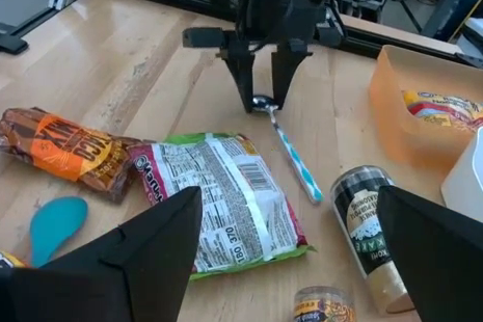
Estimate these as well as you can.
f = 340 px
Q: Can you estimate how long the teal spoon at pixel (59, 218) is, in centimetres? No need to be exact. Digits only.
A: 5
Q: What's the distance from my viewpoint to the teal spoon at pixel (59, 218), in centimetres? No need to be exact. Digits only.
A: 25
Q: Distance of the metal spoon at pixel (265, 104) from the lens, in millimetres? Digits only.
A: 411
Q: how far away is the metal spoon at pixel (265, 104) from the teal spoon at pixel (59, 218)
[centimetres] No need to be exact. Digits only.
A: 25
